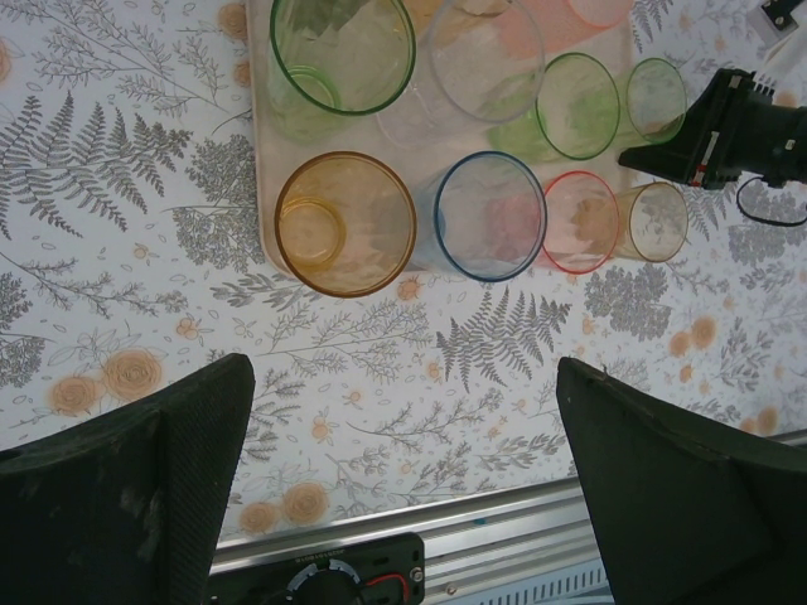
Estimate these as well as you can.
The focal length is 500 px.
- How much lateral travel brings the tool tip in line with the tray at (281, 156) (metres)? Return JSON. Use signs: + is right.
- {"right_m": -0.099}
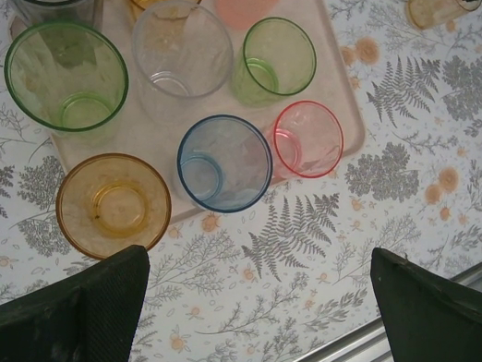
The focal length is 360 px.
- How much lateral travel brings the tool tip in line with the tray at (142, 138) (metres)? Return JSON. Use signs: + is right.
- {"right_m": -0.134}
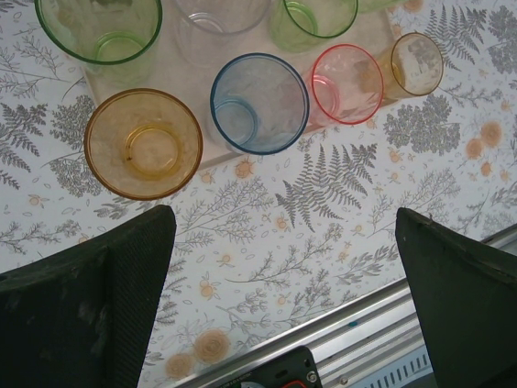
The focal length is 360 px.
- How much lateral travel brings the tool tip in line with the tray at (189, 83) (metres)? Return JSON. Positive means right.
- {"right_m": -0.109}
